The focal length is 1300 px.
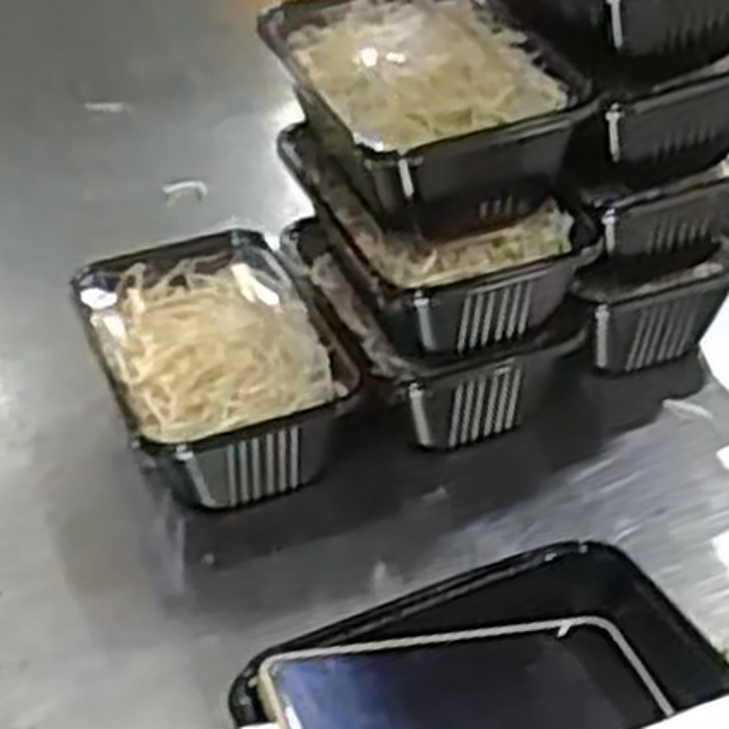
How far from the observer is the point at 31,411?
778 millimetres

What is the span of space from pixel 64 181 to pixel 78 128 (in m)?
0.070

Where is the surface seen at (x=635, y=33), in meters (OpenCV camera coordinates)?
(0.131, -0.158, 0.645)

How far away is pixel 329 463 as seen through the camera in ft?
2.351

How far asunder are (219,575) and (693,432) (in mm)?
276

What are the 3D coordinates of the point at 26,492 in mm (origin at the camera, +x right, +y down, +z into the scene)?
(-187, 72, 724)

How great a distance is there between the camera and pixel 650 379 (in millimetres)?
761

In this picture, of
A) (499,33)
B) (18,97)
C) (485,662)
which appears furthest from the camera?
(18,97)

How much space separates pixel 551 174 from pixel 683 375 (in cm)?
17.0

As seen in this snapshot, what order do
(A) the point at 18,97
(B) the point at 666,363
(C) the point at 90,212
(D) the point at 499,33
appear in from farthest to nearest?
(A) the point at 18,97
(C) the point at 90,212
(B) the point at 666,363
(D) the point at 499,33

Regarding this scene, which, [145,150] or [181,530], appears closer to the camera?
[181,530]

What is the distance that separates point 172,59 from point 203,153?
0.475ft

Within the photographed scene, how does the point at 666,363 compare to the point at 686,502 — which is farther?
the point at 666,363

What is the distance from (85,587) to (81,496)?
0.073 meters

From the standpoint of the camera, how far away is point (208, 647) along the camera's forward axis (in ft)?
2.100

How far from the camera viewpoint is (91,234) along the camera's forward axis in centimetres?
97.0

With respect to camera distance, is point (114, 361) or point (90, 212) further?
point (90, 212)

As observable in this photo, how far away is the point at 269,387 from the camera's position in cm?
67.3

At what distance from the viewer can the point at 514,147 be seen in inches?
23.95

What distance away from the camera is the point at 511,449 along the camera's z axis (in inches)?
28.32

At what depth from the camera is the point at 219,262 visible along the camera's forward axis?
0.784 metres

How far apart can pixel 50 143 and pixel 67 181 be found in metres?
0.059

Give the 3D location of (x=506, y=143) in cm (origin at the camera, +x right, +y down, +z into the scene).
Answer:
(6.4, -9.8, 60.1)
